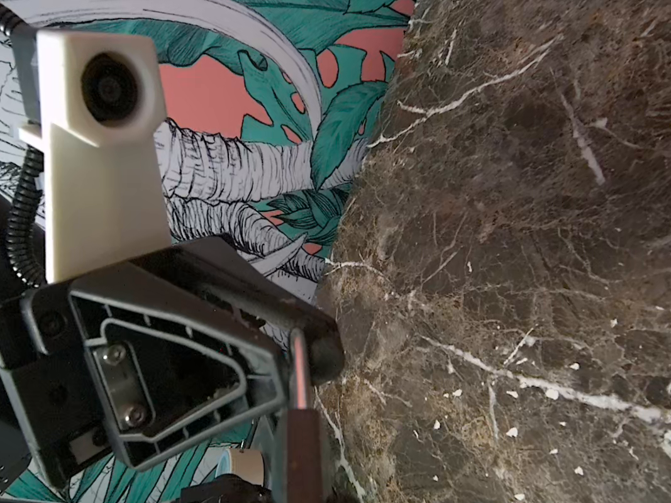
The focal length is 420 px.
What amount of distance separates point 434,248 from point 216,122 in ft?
1.16

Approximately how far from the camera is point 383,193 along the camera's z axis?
1.734 feet

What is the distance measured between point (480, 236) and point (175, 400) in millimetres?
288

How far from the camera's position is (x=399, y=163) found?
1.694 feet

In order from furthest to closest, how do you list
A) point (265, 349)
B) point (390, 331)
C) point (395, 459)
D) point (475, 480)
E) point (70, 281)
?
point (390, 331) > point (395, 459) > point (475, 480) > point (70, 281) > point (265, 349)

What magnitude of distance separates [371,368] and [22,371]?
1.139 ft

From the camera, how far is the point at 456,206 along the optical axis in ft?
1.31

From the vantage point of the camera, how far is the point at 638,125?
27.5 cm

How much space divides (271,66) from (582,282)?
1.585 feet

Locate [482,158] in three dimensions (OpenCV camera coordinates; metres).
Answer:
(0.127, -0.075, 0.390)

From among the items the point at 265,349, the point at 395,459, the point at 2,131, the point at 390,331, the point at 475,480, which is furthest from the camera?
the point at 2,131

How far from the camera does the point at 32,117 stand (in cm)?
13.5

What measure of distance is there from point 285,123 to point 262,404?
55.8 cm

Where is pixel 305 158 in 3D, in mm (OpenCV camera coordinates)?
(-48, -129, 645)

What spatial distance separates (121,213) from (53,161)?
26 mm

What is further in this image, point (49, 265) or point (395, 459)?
point (395, 459)

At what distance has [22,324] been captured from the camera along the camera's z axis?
130 mm

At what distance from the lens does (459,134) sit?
43.1 centimetres

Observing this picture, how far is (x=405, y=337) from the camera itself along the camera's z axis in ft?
1.33

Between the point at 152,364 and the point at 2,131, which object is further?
the point at 2,131

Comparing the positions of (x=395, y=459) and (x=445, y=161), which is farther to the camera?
(x=445, y=161)

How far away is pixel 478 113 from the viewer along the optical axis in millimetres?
414

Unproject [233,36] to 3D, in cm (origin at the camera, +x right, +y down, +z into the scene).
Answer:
(-13.9, -26.9, 57.6)
